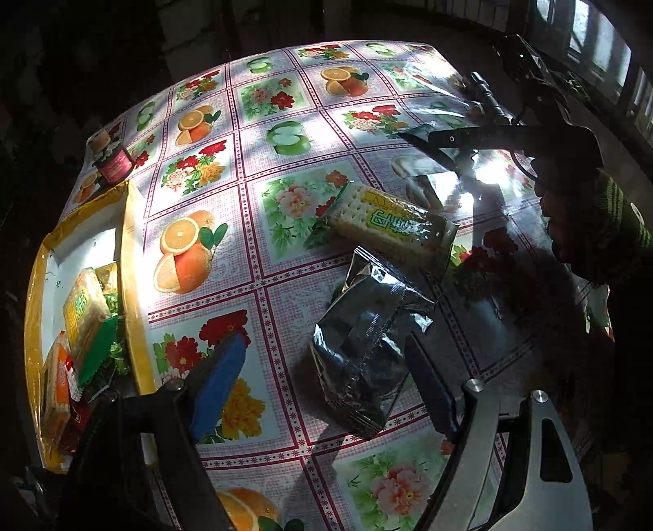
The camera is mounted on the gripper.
Please compute the straight-line distance between the spot at pixel <311, 421> and the spot at pixel <129, 251>.
1: 36 cm 2: 20 cm
2: 20 cm
Which one is farther, camera-wise: the spot at pixel <493, 171> or the spot at pixel <201, 356>?
1: the spot at pixel <201, 356> 2: the spot at pixel <493, 171>
2: the spot at pixel <493, 171>
What's the distance to the spot at pixel <349, 234> from the camera position?
1: 19 cm 2: 10 cm 3: 34 cm 4: 61 cm
1: 19 cm
